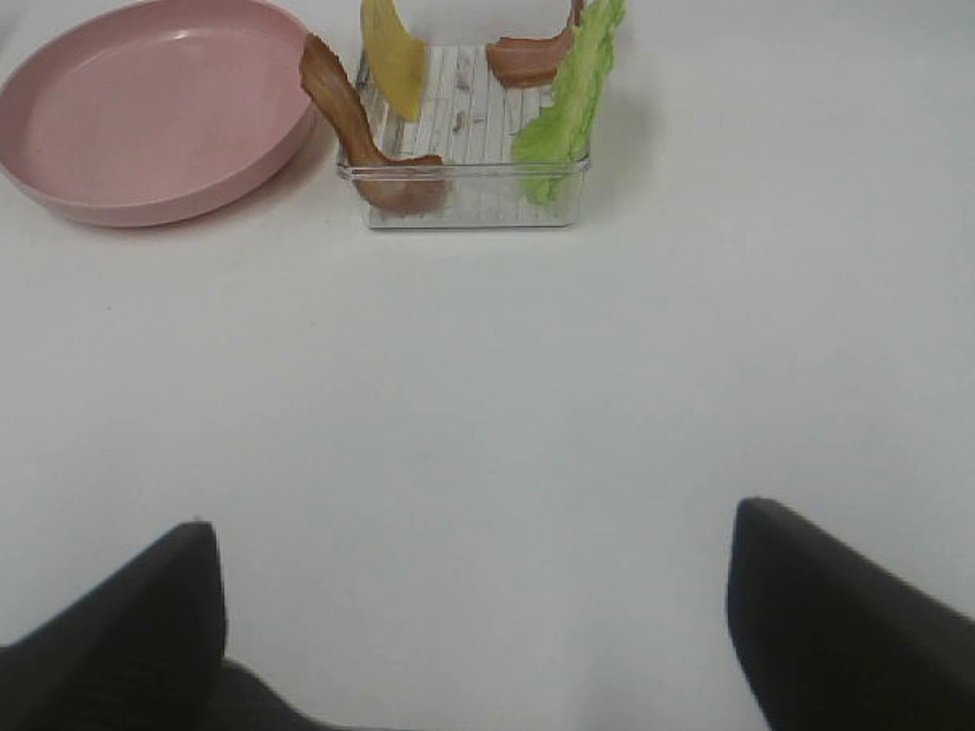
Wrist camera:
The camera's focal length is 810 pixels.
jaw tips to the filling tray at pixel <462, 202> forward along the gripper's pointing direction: 32.4cm.
